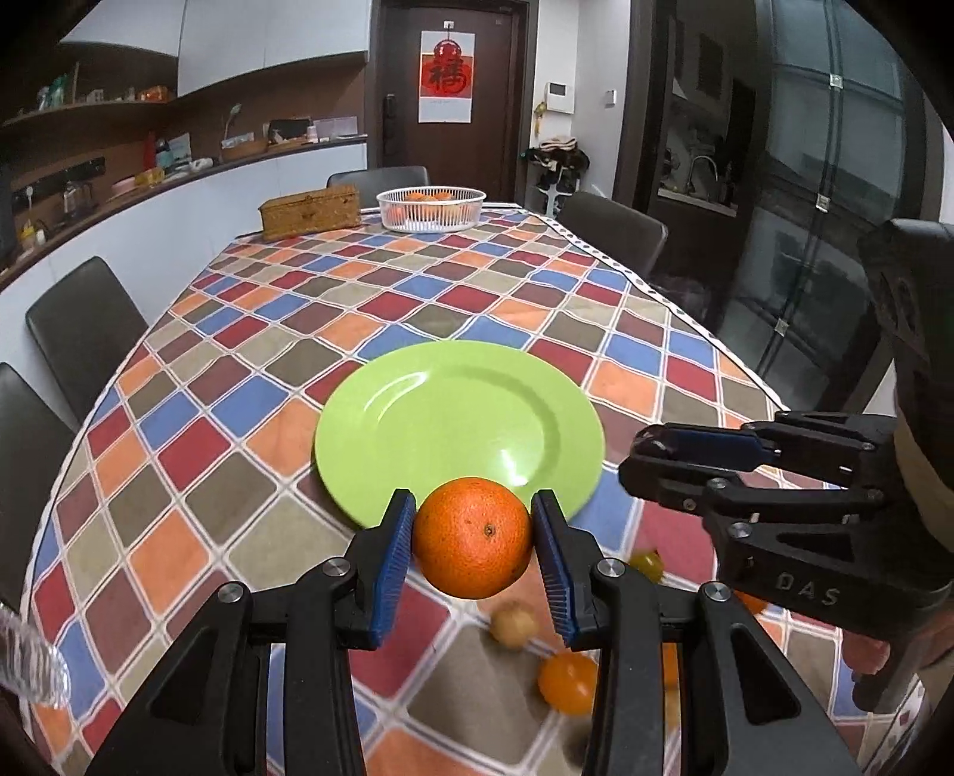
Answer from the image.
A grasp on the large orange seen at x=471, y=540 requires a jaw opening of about 3.8 centimeters.
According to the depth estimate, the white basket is 75.8 centimeters from the camera.
